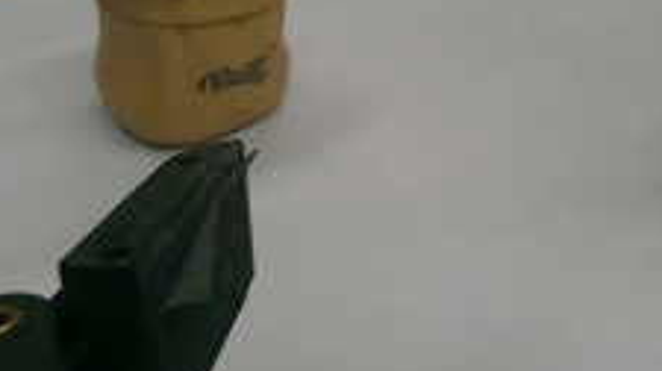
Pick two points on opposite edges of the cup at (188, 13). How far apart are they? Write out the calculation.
Physical size ≈ 7.3 cm
Opposite edges: (98, 13), (283, 13)
Size in the image = 283 − 98 = 185 px
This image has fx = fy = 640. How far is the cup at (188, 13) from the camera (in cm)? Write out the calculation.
Distance = focal length × physical size / size in the image = 640 × 7.3 / 185 = 25.3 cm
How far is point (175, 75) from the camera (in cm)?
25.6
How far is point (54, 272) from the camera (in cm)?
21.9
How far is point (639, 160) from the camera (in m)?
0.323
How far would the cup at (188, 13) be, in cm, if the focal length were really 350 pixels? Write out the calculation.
Distance = focal length × physical size / size in the image = 350 × 7.3 / 185 = 13.8 cm
